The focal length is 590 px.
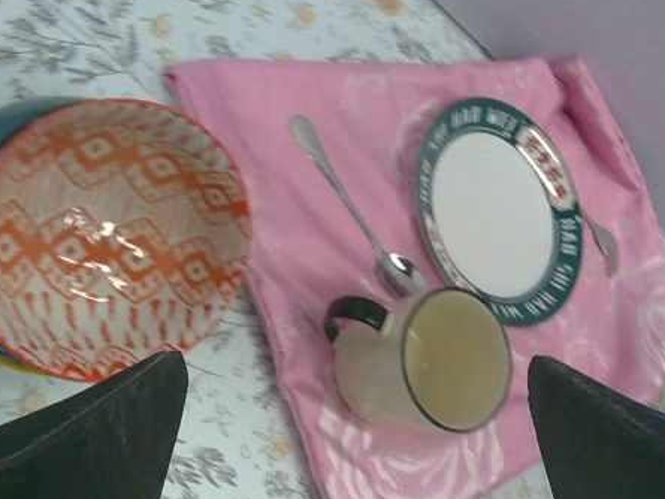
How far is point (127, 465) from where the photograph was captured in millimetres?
112

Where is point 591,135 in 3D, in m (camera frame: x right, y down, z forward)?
(0.263, -0.116, 0.592)

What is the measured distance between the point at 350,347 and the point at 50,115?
0.734 feet

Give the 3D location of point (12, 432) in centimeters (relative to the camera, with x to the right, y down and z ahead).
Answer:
(-5.0, 2.9, 9.2)

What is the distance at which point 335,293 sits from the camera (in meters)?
0.40

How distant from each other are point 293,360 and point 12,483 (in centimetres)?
29.4

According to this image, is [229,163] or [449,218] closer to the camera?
[229,163]

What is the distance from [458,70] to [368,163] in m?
0.13

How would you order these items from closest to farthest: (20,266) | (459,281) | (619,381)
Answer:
(20,266)
(459,281)
(619,381)

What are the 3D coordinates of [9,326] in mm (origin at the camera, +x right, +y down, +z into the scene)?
(-123, 29, 225)

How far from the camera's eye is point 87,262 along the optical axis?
27.7 centimetres

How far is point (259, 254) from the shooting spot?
1.216ft

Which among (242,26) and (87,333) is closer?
(87,333)

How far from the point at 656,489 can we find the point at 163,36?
0.39 meters

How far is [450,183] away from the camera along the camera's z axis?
1.589 ft

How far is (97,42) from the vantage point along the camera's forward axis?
14.58 inches

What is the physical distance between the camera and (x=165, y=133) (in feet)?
0.84

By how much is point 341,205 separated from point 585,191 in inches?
11.60

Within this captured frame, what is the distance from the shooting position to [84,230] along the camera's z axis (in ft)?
0.90

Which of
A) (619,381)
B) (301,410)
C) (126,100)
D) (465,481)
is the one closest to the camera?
(126,100)

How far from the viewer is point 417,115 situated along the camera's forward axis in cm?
48.3

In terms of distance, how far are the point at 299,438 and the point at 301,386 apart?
0.124ft

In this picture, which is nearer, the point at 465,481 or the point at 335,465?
the point at 335,465
